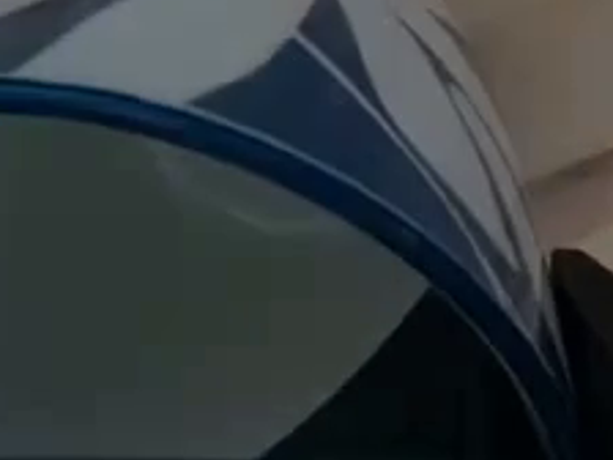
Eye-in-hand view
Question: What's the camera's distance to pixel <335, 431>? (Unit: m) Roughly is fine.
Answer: 0.07 metres from the camera.

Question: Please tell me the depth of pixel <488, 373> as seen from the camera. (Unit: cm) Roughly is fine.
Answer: 7 centimetres.

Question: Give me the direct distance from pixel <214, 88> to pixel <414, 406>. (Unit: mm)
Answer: That's roughly 29 millimetres.

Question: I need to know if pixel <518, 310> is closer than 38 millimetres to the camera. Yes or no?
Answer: no

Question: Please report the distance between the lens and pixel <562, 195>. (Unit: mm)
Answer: Roughly 169 millimetres from the viewpoint.

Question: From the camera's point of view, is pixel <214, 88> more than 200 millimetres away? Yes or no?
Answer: no

